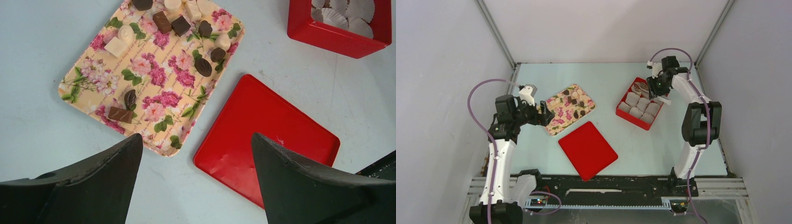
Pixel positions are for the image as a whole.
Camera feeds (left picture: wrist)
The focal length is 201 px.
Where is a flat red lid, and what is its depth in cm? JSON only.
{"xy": [261, 112], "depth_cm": 38.7}
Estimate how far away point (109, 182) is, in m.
0.093
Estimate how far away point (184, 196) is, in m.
0.335
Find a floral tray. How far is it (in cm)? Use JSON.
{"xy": [93, 79], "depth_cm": 32.8}
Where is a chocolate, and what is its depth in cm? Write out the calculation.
Location: (203, 66)
Edge pixels: (196, 59), (210, 75)
Size in pixels = √((210 - 196)² + (75 - 59)²) = 21 px
Actual size ≈ 3.7 cm
Depth = focal length · actual size / size in pixels = 201 · 3.7 / 21 = 35.4 cm
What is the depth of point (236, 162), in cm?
36.2
